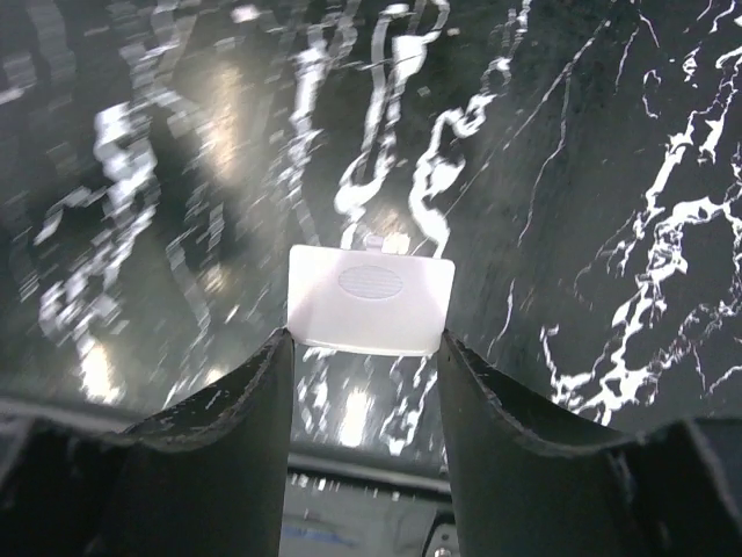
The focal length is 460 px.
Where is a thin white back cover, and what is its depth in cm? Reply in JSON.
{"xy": [362, 302], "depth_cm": 13.6}
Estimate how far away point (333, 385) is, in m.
0.308
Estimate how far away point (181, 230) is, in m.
0.265
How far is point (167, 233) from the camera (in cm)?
26.6
